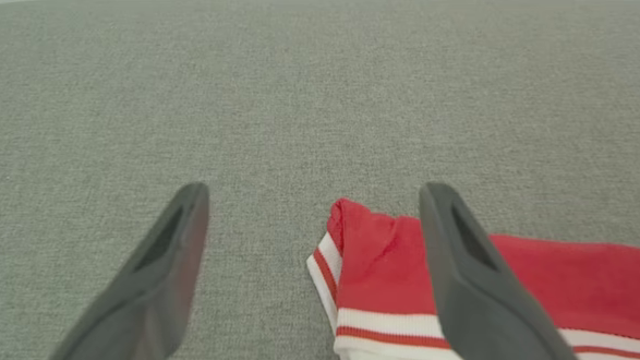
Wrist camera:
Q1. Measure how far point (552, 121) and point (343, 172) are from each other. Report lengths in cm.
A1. 12.0 cm.

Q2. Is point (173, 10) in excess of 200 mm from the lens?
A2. Yes.

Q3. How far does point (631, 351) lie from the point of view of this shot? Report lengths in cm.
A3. 18.2 cm.

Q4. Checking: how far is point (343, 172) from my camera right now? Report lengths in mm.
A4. 260 mm.

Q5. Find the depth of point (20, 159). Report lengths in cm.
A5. 27.1 cm.

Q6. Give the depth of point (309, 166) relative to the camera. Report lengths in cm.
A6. 26.3 cm.

